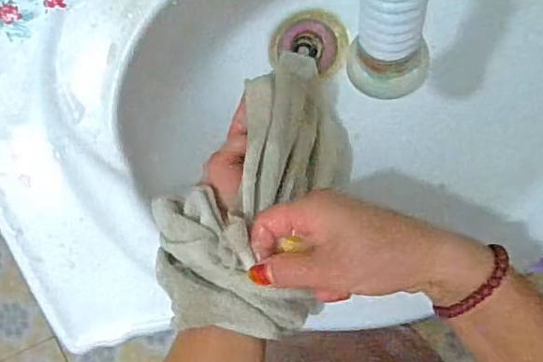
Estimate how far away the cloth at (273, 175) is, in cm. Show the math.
Edge pixels: (293, 52), (232, 332)
Actual size ≈ 22.0 cm
Apparent size = √((293 − 232)² + (332 − 52)²) = 287 px
Focal length ≈ 540 px
Depth = focal length × actual size ÷ apparent size = 540 × 22.0 ÷ 287 = 41.4 cm
